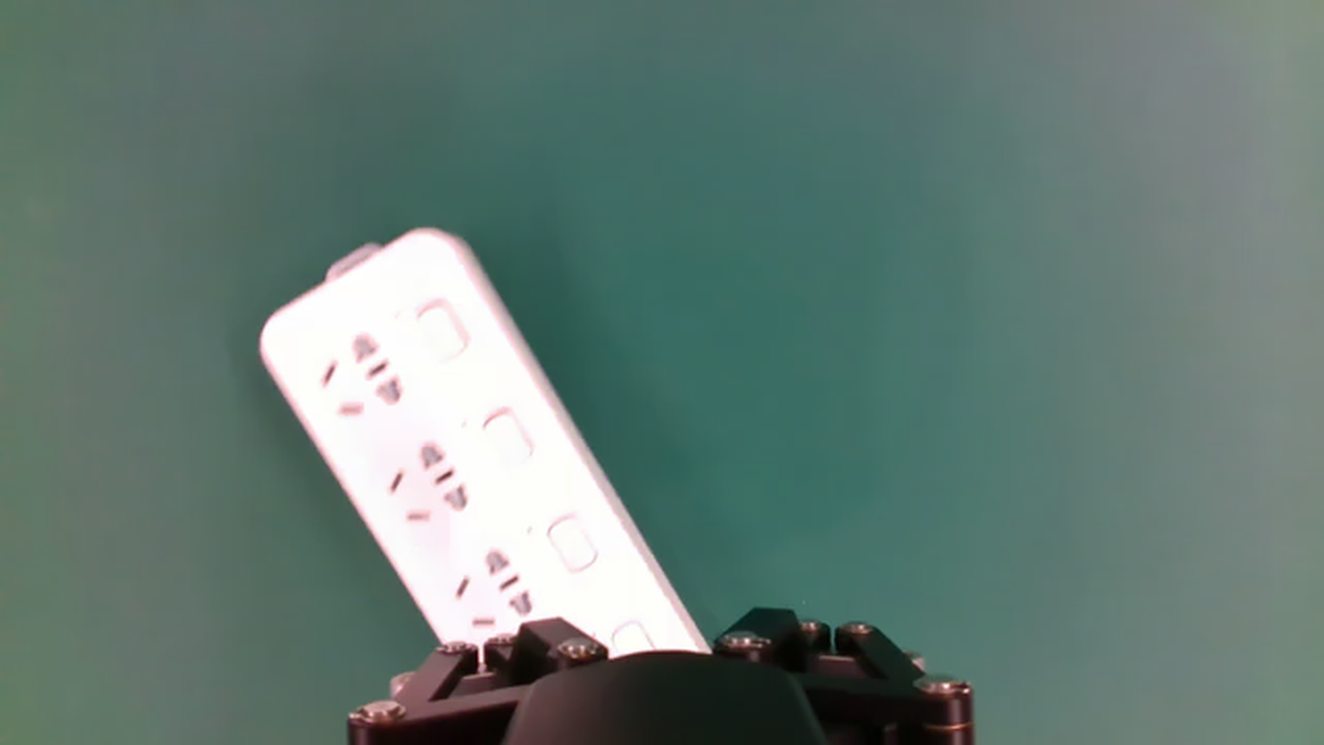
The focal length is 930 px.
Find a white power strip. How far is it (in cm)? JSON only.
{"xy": [398, 359], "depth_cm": 31.3}
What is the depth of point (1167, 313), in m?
0.34
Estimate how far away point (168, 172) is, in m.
0.34
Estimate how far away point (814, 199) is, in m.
0.34
